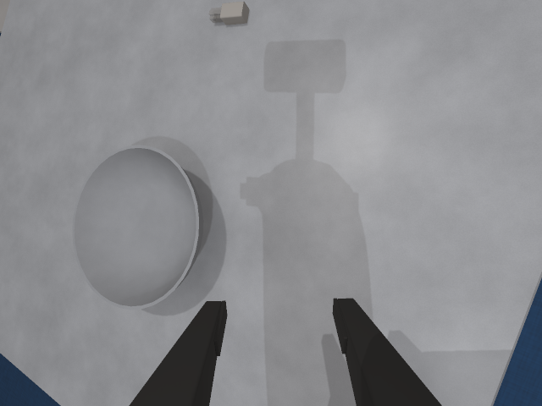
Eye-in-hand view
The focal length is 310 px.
Of the point at (315, 99) and the point at (8, 101), which lies nearer to the camera? Reply in plain English.
the point at (315, 99)
What depth would a depth sensor at the camera report for the plug seen at (230, 13) in cm? Reply in plain English.
Close to 31.6 centimetres.
depth of the point at (261, 259)
(Unit: cm) Reply in plain English.
Depth: 30.0 centimetres.
If I'm looking through this camera, how far away is the point at (74, 348) in cm? Reply in plain English.
Close to 38.0 centimetres.
